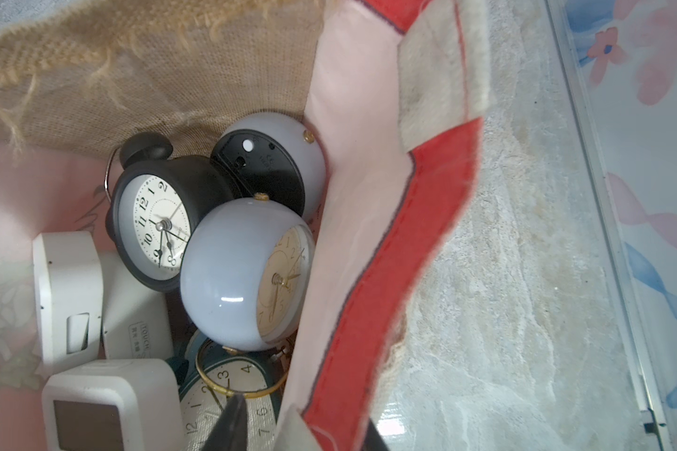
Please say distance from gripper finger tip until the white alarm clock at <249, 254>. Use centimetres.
9.0cm
